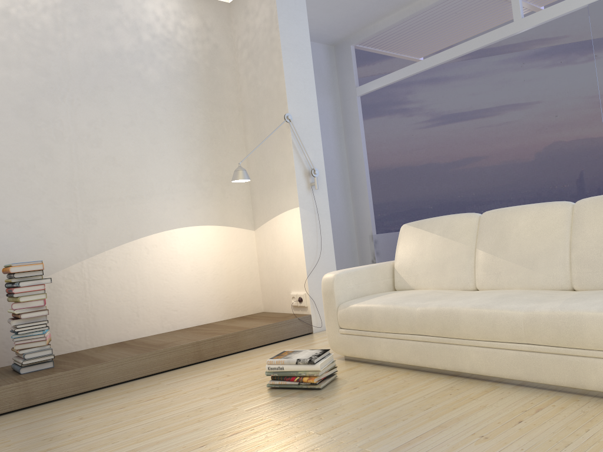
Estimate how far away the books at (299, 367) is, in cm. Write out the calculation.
Edge pixels: (265, 370), (333, 358)
Physical size ≈ 38.8 cm
Size in the image = √((333 - 265)² + (370 - 358)²) = 69 px
Focal length ≈ 520 px
Distance from the camera = focal length · physical size / size in the image = 520 · 38.8 / 69 = 292.4 cm
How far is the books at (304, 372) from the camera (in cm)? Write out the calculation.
Edge pixels: (266, 375), (335, 364)
Physical size ≈ 39.6 cm
Size in the image = √((335 - 266)² + (375 - 364)²) = 70 px
Distance from the camera = focal length · physical size / size in the image = 520 · 39.6 / 70 = 294.2 cm
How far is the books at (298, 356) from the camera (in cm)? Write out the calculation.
Edge pixels: (270, 358), (327, 356)
Physical size ≈ 31.9 cm
Size in the image = √((327 - 270)² + (358 - 356)²) = 57 px
Distance from the camera = focal length · physical size / size in the image = 520 · 31.9 / 57 = 291.0 cm
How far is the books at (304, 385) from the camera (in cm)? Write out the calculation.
Edge pixels: (266, 386), (335, 378)
Physical size ≈ 38.6 cm
Size in the image = √((335 - 266)² + (386 - 378)²) = 69 px
Distance from the camera = focal length · physical size / size in the image = 520 · 38.6 / 69 = 290.9 cm
